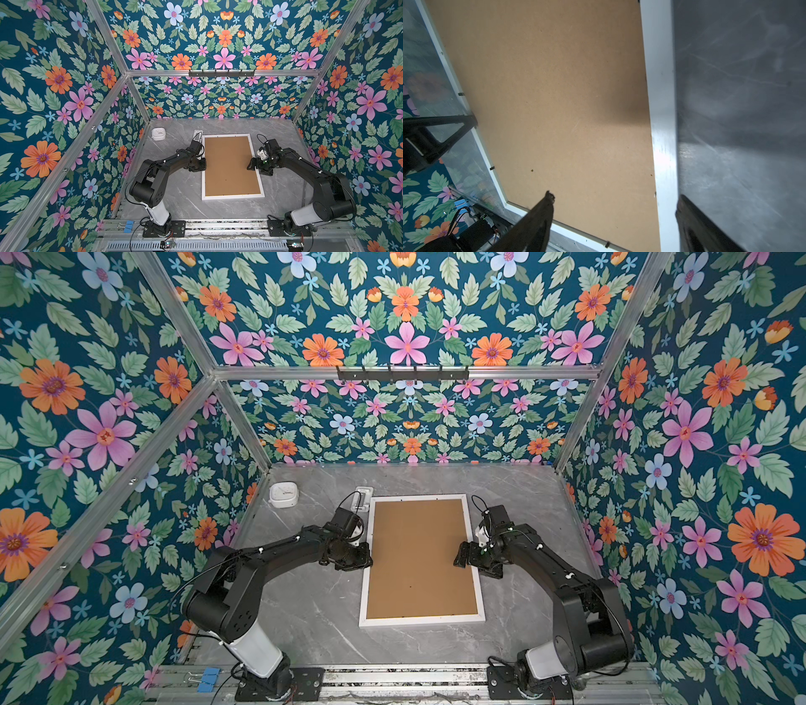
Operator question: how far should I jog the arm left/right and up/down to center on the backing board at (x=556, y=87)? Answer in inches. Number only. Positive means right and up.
-2.4, +2.0
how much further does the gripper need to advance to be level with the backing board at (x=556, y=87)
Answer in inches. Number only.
3.5
